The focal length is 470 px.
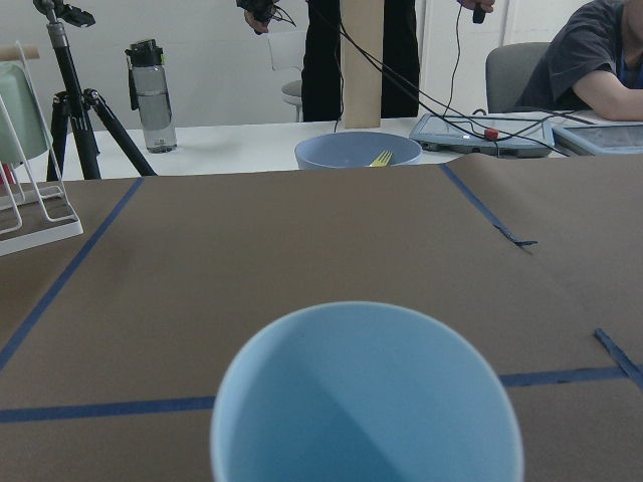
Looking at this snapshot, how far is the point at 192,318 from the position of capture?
34.6 cm

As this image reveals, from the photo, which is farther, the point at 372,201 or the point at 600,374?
the point at 372,201

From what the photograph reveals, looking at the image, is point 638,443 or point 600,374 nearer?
point 638,443

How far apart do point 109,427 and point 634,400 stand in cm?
30.1

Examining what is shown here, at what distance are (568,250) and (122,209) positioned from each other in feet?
1.509

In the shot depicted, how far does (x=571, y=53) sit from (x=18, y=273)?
1.389m

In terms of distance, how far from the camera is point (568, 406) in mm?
267

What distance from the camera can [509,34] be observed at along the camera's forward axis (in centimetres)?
232.8

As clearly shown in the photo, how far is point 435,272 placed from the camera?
395 millimetres

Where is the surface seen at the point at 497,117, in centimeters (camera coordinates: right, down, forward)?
(42.3, -30.3, 112.5)

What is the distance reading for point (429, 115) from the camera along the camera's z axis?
45.48 inches

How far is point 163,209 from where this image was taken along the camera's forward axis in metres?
0.521

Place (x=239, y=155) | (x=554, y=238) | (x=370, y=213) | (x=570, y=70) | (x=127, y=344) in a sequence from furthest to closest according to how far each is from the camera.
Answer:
(x=570, y=70)
(x=239, y=155)
(x=370, y=213)
(x=554, y=238)
(x=127, y=344)

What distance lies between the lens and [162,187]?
582mm

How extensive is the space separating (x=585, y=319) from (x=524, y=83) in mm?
1524

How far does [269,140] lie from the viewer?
111.8cm

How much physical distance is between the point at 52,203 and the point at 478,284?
0.462 metres

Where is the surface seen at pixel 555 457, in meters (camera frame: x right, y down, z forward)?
(0.119, 0.109, 0.238)

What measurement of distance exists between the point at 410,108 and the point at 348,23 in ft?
0.988

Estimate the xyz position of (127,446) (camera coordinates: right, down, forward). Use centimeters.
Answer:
(-10.4, 10.9, 25.0)

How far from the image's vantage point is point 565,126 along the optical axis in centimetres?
105.8

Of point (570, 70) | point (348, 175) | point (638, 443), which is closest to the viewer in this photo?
point (638, 443)

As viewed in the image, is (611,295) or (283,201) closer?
(611,295)
